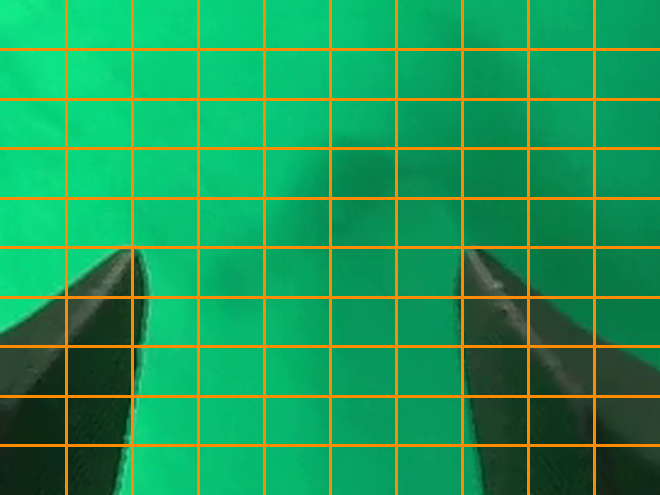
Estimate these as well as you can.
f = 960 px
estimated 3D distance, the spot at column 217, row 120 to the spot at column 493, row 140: 74 mm
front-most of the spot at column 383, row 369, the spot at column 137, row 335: the spot at column 137, row 335
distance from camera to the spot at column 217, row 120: 243 mm
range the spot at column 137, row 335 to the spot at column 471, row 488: 96 mm
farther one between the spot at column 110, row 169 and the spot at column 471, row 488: the spot at column 110, row 169
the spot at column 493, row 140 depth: 206 mm
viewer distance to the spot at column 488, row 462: 133 mm
